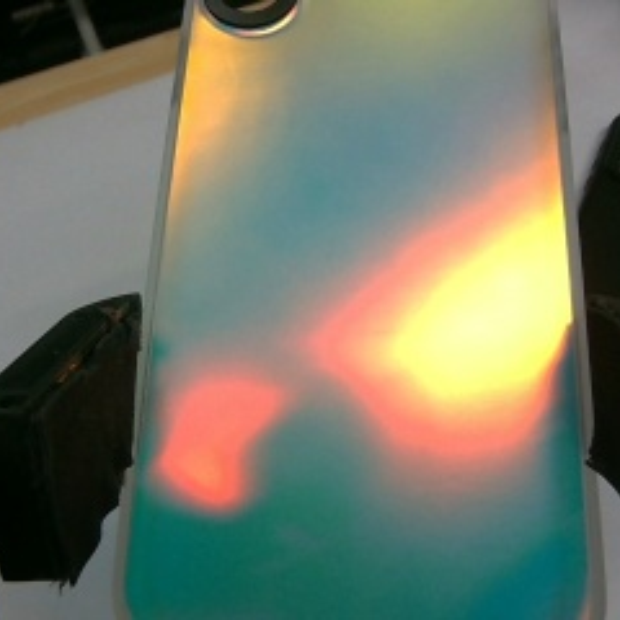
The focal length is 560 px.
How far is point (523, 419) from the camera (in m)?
0.08
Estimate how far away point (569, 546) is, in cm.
7.7
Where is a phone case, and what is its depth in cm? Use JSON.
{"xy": [357, 476], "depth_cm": 7.9}
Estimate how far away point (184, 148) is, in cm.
8.6
